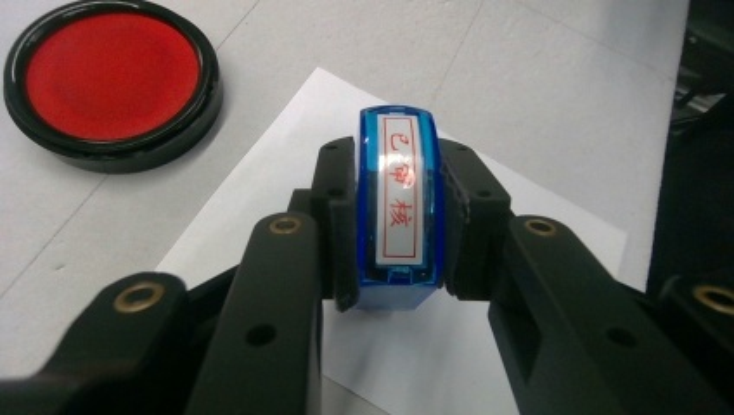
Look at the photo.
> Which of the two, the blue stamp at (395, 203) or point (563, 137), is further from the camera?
point (563, 137)
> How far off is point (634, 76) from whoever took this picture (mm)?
188
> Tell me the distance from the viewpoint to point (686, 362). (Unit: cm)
4.8
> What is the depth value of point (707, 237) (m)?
0.155
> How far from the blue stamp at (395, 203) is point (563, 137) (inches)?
4.8
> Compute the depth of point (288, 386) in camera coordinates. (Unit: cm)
4.6
